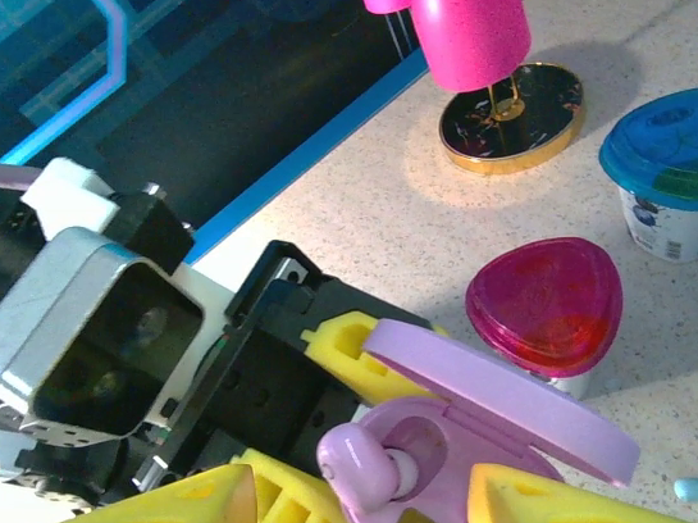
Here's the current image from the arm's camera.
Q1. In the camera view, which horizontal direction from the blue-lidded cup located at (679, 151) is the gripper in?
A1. left

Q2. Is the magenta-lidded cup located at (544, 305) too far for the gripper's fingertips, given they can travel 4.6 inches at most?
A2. yes

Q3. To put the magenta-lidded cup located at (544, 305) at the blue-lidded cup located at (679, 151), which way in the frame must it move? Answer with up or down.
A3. up

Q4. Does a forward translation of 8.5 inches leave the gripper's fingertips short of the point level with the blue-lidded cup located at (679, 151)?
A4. yes

